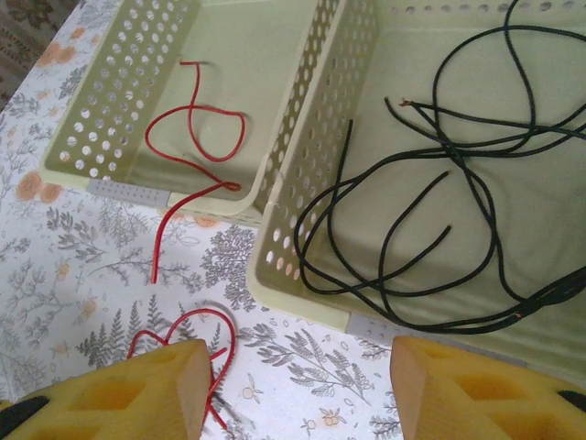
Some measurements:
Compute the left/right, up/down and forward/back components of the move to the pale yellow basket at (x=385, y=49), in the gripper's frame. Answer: 8.5 centimetres right, 7.5 centimetres up and 29.6 centimetres forward.
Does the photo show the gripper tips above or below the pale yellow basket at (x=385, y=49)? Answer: Below.
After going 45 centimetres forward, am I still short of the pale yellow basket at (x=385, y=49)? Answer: No.
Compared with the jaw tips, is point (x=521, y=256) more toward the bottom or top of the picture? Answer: Top.
